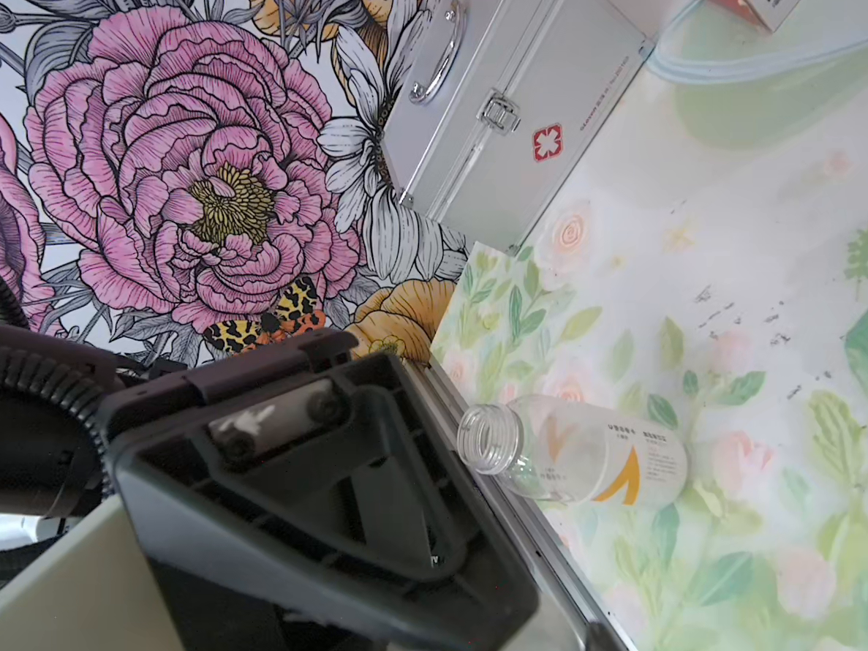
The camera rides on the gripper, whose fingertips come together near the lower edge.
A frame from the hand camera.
**Question:** How far does the TCP still need to travel forward to reach the level of the bottle at (571,451)? In cm, please. Roughly is fine. Answer in a sentence.
**Answer:** For the fingertips to be even with the bottle at (571,451), the arm must advance 19 cm.

